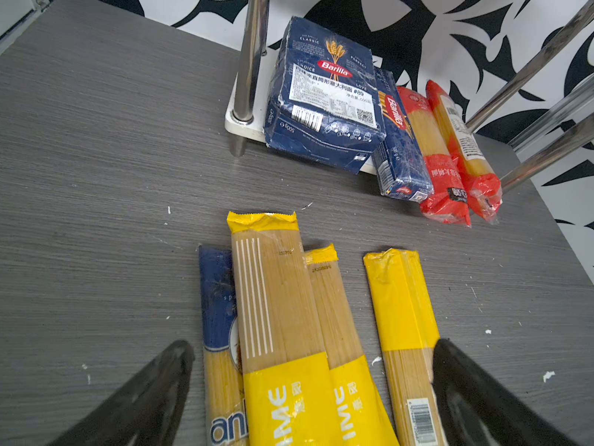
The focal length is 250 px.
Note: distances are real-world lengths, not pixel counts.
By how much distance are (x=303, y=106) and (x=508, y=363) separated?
452 mm

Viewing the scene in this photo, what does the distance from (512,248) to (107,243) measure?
681mm

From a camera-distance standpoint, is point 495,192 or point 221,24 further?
point 221,24

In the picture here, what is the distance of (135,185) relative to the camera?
1.046 feet

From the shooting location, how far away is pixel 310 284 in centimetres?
28.8

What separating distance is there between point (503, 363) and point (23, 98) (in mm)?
733

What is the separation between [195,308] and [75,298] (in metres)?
0.107

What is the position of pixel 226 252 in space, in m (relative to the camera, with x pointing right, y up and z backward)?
(-0.079, -0.031, -0.288)

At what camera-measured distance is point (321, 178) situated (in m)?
0.420

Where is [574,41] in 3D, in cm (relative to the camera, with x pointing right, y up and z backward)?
(64.6, 39.4, -53.2)

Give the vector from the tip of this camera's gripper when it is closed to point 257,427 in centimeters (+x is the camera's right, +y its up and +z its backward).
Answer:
(-3.6, -10.9, -11.6)

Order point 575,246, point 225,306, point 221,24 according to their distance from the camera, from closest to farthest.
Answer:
point 225,306 → point 221,24 → point 575,246

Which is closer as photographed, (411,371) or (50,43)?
(411,371)

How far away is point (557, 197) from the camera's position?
2.133ft

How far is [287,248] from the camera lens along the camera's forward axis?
0.295 metres

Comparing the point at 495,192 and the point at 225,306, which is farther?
the point at 495,192

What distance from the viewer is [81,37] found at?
1.308 ft

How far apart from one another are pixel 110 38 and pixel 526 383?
0.820 meters

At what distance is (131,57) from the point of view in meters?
0.411

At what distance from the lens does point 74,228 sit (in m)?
0.278

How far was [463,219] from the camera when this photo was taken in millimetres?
350

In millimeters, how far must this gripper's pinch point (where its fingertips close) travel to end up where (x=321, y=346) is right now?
178

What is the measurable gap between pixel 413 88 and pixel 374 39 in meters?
0.165

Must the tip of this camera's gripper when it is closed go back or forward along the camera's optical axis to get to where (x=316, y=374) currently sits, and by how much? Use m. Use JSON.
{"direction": "forward", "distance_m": 0.147}

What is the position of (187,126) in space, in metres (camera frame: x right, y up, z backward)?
(-0.165, 0.138, -0.384)

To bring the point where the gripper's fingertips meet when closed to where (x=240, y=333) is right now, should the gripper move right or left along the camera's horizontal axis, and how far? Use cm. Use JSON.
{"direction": "left", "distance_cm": 5.7}

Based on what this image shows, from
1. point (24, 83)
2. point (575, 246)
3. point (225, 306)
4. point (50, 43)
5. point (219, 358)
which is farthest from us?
point (575, 246)
